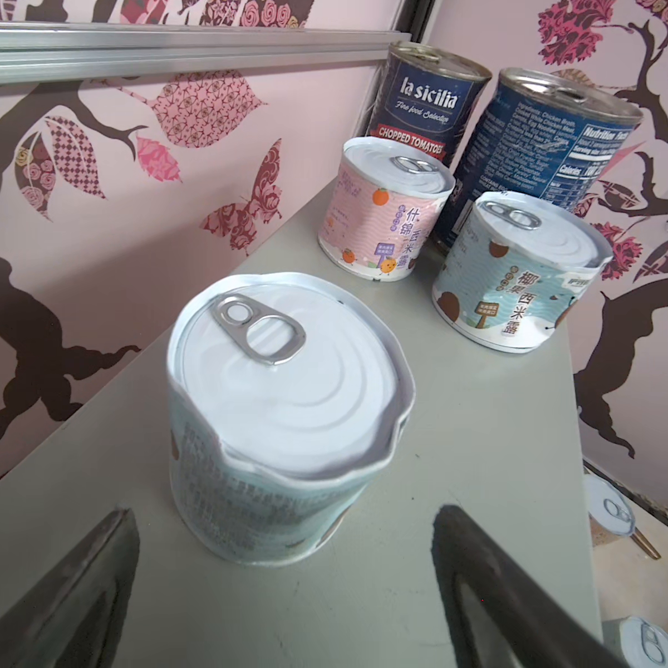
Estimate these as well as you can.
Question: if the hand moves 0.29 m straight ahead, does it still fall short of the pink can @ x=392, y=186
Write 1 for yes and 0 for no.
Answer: 0

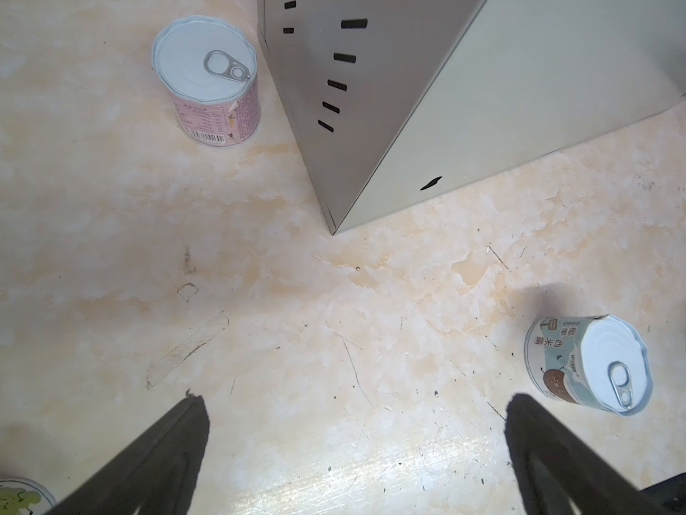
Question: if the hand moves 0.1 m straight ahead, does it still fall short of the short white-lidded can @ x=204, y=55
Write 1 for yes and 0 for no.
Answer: 1

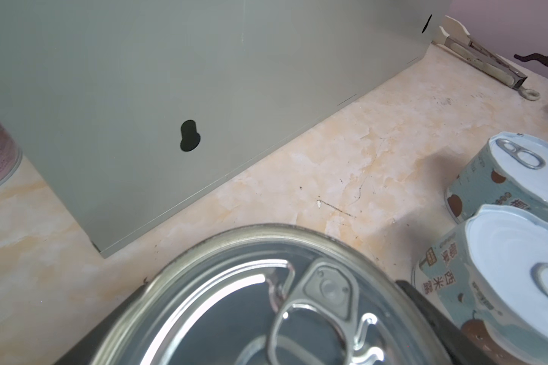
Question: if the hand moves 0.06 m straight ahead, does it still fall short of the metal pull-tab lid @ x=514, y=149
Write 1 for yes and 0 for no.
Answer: 1

